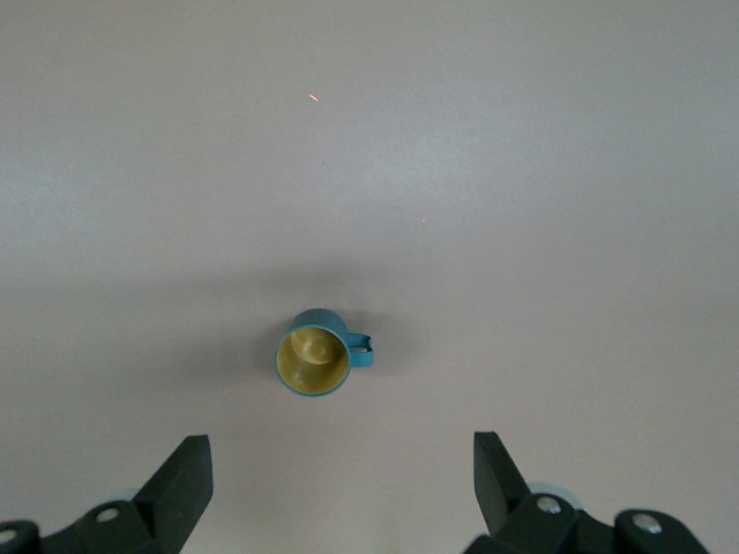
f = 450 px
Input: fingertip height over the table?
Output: About 40 cm.
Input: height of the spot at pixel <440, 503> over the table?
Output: About 0 cm.
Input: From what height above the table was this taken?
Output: About 56 cm.
